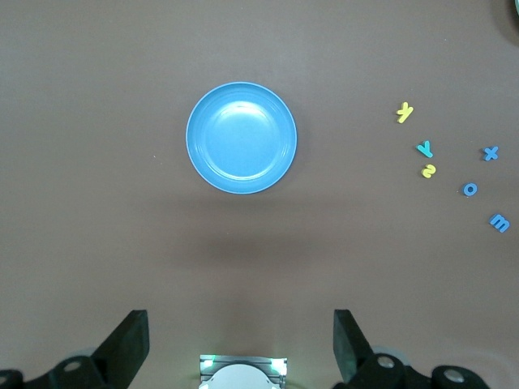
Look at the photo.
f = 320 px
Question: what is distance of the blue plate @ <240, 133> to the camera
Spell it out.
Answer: Five hundred seventy-three millimetres.

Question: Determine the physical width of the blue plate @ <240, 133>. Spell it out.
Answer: One hundred ninety-five millimetres.

